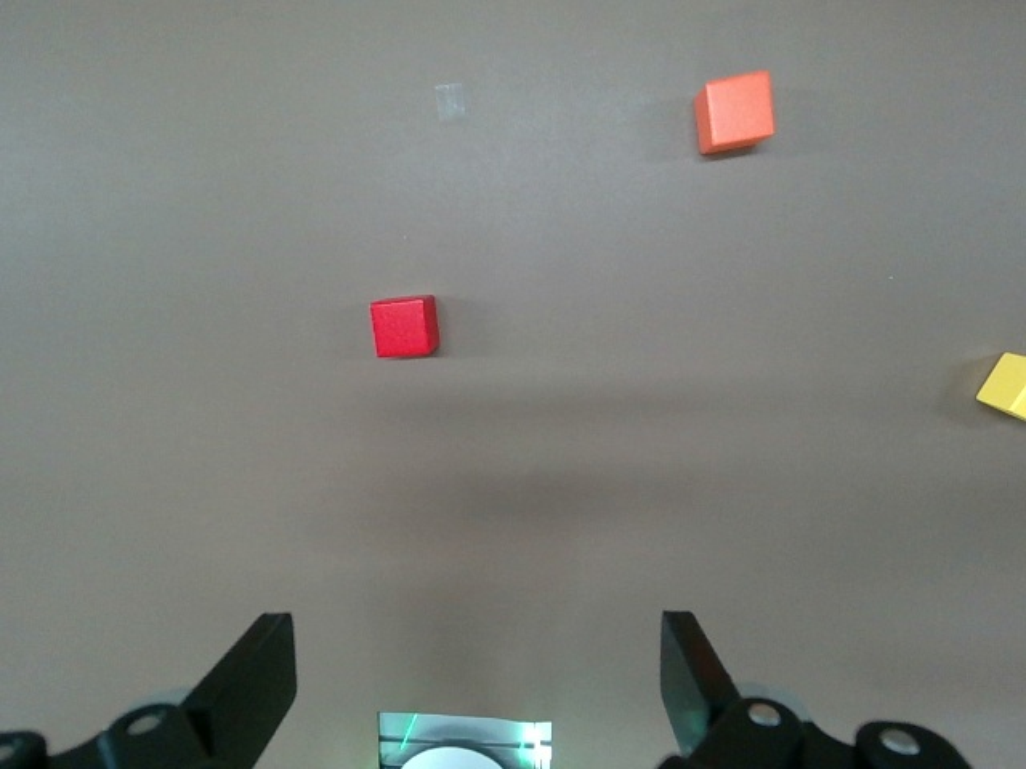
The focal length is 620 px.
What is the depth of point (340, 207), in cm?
58.0
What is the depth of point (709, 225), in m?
0.559
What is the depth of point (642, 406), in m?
0.602
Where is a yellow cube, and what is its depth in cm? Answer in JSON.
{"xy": [1002, 391], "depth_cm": 55.1}
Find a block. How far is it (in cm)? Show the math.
Pixel: (731, 104)
Edge pixels: (697, 117), (772, 107)
Apparent span = √((772 - 697)² + (117 - 107)²) = 76 px
Actual span ≈ 5.8 cm
Depth = focal length × actual span / apparent span = 620 × 5.8 / 76 = 47.3 cm
